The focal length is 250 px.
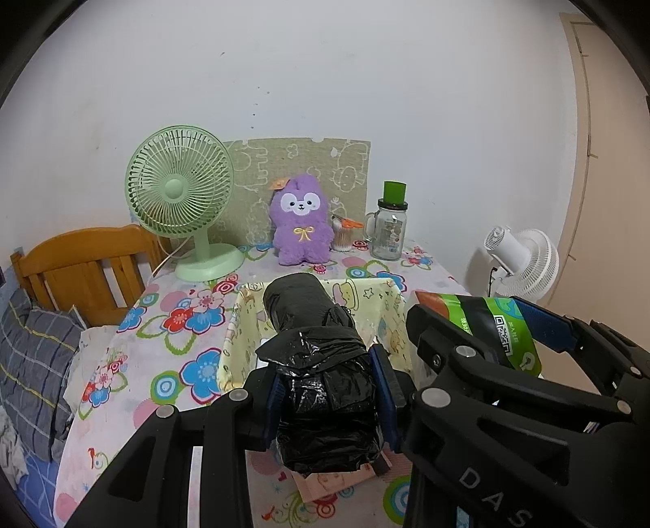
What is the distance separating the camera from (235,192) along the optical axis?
1.922 ft

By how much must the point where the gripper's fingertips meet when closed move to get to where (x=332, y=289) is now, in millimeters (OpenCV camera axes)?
(6, -27, 183)

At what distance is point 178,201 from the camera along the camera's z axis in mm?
360

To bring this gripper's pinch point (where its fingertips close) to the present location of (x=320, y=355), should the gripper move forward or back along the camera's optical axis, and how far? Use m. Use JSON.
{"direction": "back", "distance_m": 0.034}

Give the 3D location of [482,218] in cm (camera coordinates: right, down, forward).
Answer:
(55.1, -23.4, 74.7)

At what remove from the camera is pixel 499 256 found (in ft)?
2.138

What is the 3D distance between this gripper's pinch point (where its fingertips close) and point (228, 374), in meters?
0.109

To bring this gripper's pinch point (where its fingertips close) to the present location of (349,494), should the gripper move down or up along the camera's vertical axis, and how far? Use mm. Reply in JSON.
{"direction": "down", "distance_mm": 164}

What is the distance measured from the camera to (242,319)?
0.261 metres

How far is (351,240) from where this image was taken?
626 millimetres

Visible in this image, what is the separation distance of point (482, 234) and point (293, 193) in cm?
68.3

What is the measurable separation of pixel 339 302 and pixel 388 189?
0.336 metres

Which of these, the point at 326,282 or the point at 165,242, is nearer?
the point at 326,282

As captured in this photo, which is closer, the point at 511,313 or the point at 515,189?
the point at 511,313

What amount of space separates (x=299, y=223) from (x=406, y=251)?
0.303 metres

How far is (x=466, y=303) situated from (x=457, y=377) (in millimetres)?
66

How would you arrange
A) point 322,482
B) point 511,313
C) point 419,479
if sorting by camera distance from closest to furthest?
point 419,479, point 511,313, point 322,482

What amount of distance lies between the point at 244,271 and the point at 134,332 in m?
0.272

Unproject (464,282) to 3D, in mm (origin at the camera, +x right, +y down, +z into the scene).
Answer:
(535, -7, 878)

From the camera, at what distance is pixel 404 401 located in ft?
0.232

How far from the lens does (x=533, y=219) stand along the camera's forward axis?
78.6cm

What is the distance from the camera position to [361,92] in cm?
49.9

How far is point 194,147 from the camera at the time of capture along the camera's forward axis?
13.12 inches

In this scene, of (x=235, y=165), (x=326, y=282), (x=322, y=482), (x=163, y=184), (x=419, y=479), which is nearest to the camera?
(x=419, y=479)

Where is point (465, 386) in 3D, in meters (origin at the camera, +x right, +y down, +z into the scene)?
(0.042, 0.031, 0.063)

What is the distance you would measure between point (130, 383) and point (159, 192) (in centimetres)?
31.2

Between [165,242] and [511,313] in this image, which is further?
[165,242]
